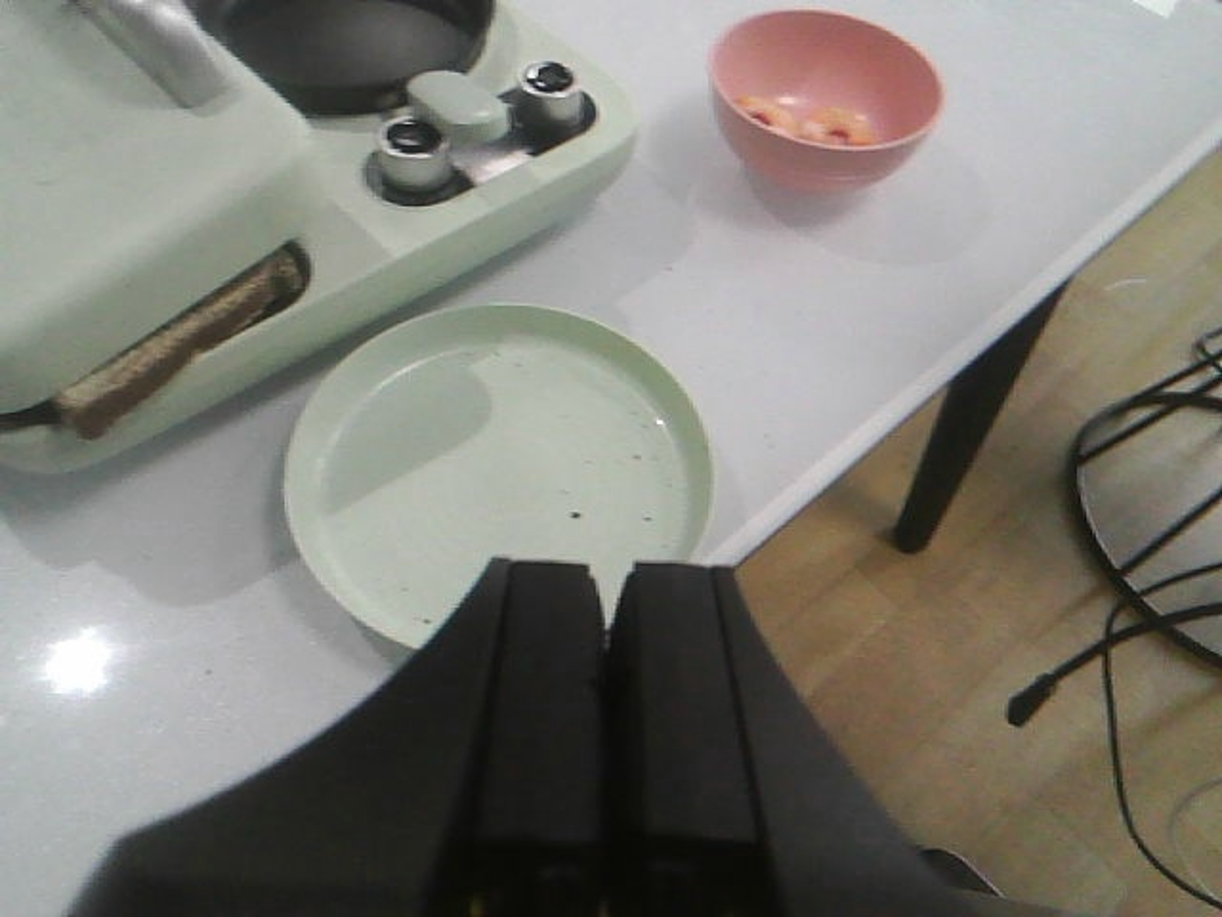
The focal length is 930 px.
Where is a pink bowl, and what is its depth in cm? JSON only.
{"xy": [816, 62], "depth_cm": 58.7}
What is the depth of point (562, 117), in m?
0.480
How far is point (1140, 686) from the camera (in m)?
1.234
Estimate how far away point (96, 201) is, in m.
0.352
